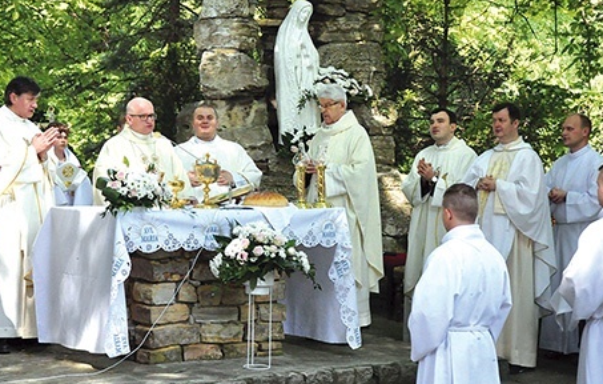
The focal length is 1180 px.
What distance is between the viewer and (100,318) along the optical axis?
324 inches

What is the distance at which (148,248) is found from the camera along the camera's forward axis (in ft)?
26.1

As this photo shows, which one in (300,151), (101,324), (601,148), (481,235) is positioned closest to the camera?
(481,235)

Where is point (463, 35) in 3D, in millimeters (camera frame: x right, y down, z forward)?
(2343, -2258, 17098)

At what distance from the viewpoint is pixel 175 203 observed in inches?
333

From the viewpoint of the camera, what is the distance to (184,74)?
14967mm

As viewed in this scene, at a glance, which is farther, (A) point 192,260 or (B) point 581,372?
(A) point 192,260

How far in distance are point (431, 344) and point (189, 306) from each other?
2.90m

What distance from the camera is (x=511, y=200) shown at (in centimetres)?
937

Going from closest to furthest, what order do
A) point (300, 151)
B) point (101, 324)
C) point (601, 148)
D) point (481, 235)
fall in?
point (481, 235) → point (101, 324) → point (300, 151) → point (601, 148)

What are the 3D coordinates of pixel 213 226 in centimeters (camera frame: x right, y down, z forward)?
(-62, 24, 828)

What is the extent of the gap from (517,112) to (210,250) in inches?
114

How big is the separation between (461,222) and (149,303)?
2.94 metres

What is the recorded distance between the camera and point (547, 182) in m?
10.1

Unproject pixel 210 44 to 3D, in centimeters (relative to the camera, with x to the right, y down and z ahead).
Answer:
(-92, -149, 1190)

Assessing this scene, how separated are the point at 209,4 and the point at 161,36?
3.20m

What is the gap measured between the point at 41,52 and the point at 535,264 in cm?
643

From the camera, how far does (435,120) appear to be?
10.2 meters

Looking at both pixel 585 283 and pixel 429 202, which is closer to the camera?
pixel 585 283

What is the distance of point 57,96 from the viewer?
15.6m

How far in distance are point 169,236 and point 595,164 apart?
370cm

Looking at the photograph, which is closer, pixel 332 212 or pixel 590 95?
pixel 332 212

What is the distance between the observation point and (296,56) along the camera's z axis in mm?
12024
